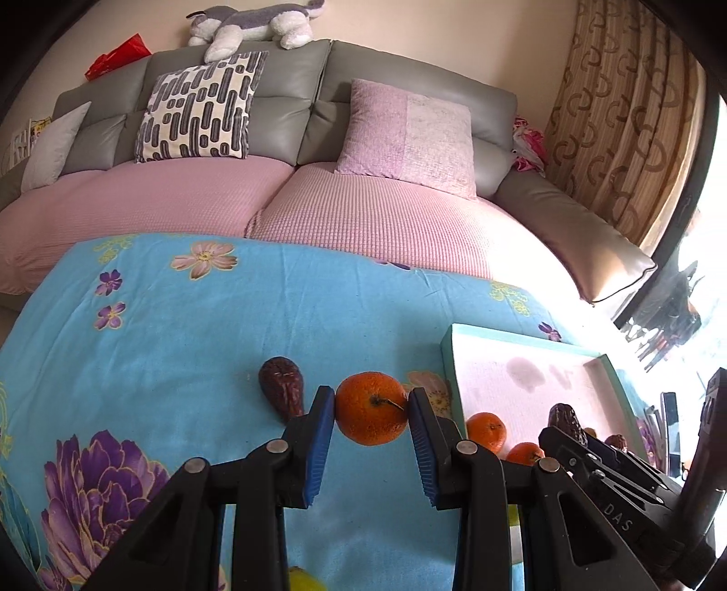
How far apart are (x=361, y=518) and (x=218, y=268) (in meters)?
0.30

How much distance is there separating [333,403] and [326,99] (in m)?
1.02

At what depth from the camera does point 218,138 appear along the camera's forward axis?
562mm

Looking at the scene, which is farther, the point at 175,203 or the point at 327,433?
the point at 175,203

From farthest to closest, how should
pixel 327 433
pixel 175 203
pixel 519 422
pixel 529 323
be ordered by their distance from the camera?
pixel 175 203, pixel 529 323, pixel 519 422, pixel 327 433

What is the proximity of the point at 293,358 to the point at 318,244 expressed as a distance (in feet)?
0.75

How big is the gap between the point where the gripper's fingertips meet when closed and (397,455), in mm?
101

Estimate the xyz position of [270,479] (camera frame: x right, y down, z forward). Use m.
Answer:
(-0.026, 0.042, 0.062)

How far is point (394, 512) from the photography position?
165mm

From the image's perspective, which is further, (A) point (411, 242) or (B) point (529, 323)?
(A) point (411, 242)

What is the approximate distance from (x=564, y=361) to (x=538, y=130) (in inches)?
48.09

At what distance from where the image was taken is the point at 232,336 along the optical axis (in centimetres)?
23.9

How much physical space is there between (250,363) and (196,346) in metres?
0.06

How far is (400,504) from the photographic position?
170 millimetres

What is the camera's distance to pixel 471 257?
479 millimetres

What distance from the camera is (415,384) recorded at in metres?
0.26

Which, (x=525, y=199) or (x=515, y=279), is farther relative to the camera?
(x=525, y=199)

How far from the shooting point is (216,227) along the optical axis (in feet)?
1.31

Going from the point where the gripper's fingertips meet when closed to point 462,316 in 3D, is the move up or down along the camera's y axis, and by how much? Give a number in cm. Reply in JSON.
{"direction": "up", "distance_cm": 4.0}

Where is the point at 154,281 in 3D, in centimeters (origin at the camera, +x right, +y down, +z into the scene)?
(-24.9, -4.6, 25.3)

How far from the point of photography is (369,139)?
2.047 ft

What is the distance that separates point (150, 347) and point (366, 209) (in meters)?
0.41

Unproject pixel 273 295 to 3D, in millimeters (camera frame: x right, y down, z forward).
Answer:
(-102, -27, 288)

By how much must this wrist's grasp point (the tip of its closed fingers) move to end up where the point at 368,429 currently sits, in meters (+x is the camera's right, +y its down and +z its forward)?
(0.000, 0.013, -0.014)

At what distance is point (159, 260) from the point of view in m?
0.28

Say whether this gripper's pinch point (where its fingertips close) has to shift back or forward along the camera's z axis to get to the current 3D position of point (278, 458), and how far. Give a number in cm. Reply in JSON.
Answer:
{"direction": "back", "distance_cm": 6.0}

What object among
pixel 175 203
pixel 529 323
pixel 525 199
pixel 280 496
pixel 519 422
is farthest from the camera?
pixel 525 199
